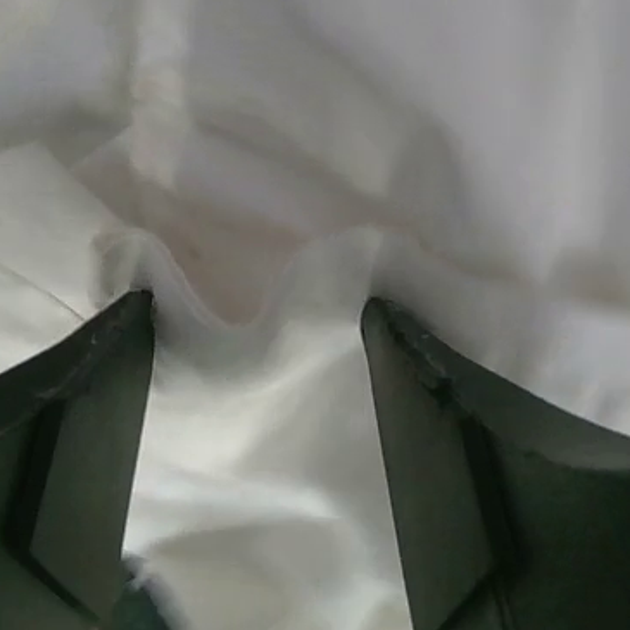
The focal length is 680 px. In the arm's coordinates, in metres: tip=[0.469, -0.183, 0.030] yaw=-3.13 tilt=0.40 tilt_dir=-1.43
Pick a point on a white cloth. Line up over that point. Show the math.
White cloth: at (277, 64)
Where the gripper would land: (261, 312)
Gap right in the picture ≈ 0.002 m
Gap up in the picture ≈ 0.052 m
Picture right, in the arm's axes = (cos(yaw), sin(yaw)) = (cos(-3.13), sin(-3.13)) = (-1.000, -0.012)
Picture up, in the arm's axes = (-sin(yaw), cos(yaw)) = (0.012, -1.000)
Move = gap right × picture right + gap up × picture up = 0.002 × (-1.000, -0.012) + 0.052 × (0.012, -1.000) = (-0.001, -0.052) m
Target = tip + move = (0.469, -0.183) + (-0.001, -0.052) = (0.468, -0.235) m
Distance to move = √((-0.001)² + (-0.052)²) = 0.052 m
Lined up already (within 0.02 m)? 0.052 ≥ 0.02, so no
